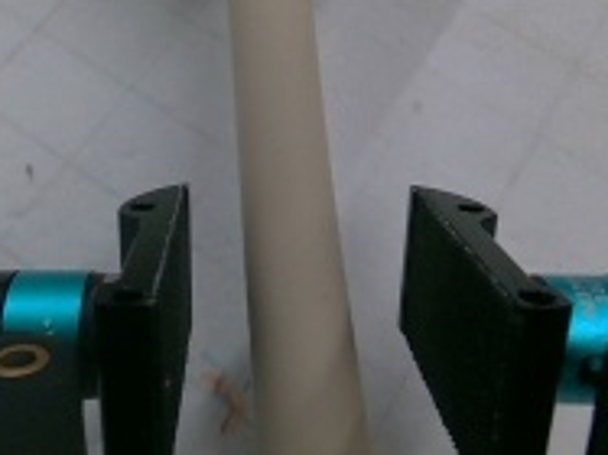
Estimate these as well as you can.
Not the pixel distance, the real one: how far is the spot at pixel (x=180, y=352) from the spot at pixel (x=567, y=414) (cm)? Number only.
6.3
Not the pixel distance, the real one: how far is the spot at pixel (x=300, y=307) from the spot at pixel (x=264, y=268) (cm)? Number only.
0.7
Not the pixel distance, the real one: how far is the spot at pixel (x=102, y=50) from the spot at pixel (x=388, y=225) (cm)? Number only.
6.7
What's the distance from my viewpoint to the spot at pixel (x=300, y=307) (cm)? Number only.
8.6
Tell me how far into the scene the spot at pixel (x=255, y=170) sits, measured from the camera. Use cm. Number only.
9.0
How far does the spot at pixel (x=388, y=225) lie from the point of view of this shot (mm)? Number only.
136
